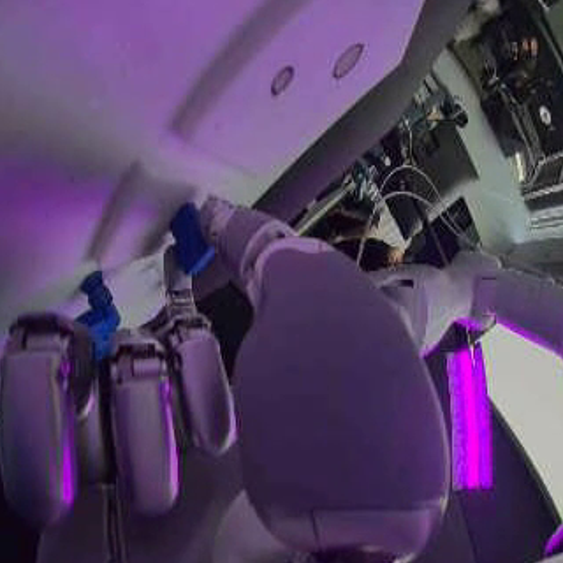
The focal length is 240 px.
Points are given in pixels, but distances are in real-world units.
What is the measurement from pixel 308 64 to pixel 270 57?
2.8 cm

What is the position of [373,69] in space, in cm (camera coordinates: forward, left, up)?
(14.7, -7.3, 12.4)

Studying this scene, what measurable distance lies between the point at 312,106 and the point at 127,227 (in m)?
0.12

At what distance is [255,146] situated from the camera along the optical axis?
0.414 ft

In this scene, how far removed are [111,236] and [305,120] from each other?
127mm

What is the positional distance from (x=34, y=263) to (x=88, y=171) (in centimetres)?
3.9

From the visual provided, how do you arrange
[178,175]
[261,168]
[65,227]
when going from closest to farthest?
[65,227]
[178,175]
[261,168]

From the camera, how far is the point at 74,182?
0.06m

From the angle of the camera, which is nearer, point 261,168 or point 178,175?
point 178,175

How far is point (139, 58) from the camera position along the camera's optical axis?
0.04m

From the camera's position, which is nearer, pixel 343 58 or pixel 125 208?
pixel 125 208

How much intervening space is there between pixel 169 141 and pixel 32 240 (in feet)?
0.20

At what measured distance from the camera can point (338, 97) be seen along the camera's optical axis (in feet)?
0.49

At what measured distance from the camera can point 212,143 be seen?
9.2 cm

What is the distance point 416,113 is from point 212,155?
1.41 meters

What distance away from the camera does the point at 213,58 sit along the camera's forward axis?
6.4 cm

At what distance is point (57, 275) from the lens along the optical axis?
2.96 inches

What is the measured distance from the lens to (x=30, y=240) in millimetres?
50

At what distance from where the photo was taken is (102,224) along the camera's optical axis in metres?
0.08

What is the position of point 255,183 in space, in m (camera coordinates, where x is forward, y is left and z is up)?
(0.185, 0.019, 0.063)

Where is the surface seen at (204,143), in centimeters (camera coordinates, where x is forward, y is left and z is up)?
(8.9, 3.0, 4.6)

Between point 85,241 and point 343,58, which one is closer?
point 85,241

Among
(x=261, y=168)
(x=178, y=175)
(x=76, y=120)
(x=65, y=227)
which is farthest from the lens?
(x=261, y=168)
